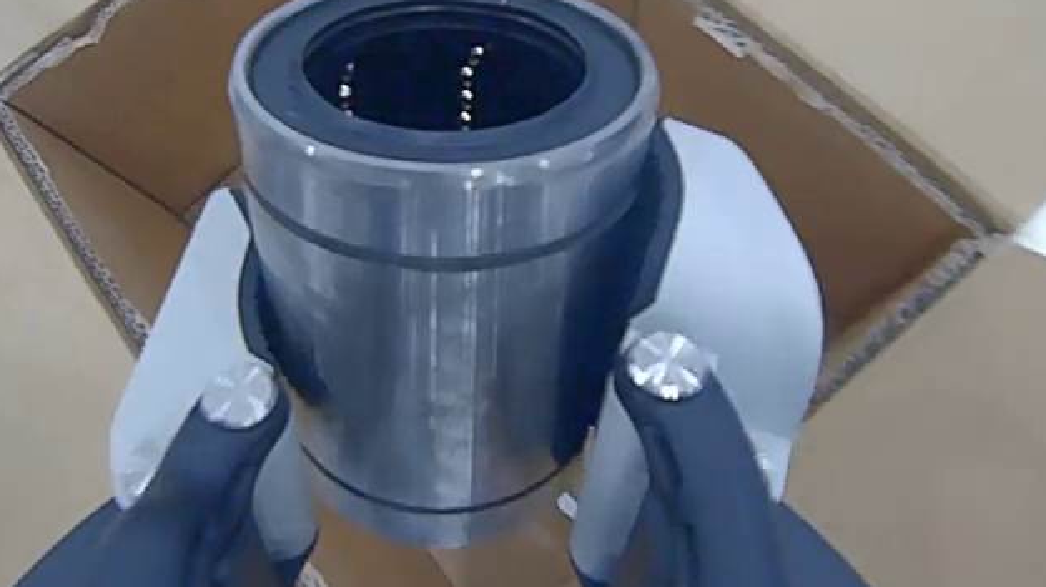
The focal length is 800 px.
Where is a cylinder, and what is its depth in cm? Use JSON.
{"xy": [389, 220], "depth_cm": 8.5}
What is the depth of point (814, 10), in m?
0.263
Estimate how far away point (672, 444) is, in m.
0.080
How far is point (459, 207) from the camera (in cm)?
8.4
